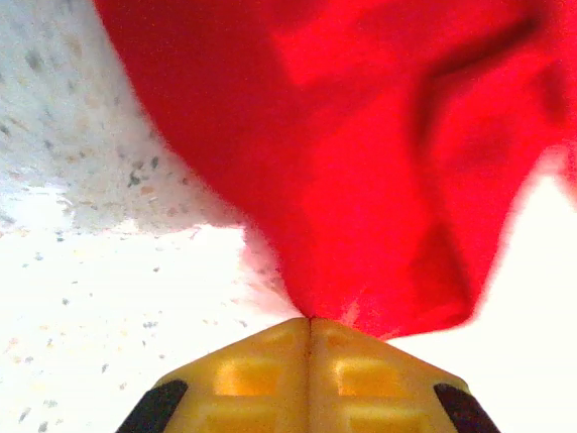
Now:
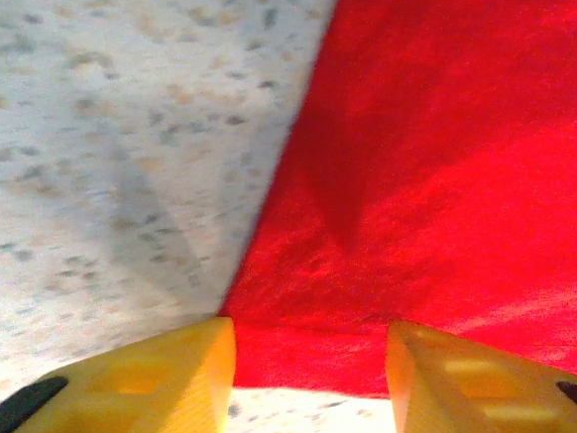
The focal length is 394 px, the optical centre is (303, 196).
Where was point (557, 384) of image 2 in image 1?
on the gripper
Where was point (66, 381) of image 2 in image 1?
on the gripper
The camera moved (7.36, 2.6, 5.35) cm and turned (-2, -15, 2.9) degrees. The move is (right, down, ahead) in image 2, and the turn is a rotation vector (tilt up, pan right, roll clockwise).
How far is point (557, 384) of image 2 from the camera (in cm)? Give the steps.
In image 1: it moves with the camera, so can't triangulate
Estimated depth ≈ 6.2 cm
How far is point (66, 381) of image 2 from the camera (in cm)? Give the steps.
In image 1: it moves with the camera, so can't triangulate
Estimated depth ≈ 6.3 cm
